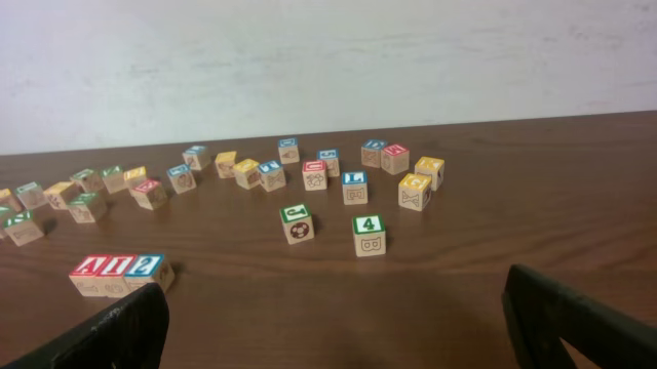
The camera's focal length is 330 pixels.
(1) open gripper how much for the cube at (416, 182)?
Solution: 3.6 cm
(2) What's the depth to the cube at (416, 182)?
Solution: 38.8 cm
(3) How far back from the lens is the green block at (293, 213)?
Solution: 36.6 cm
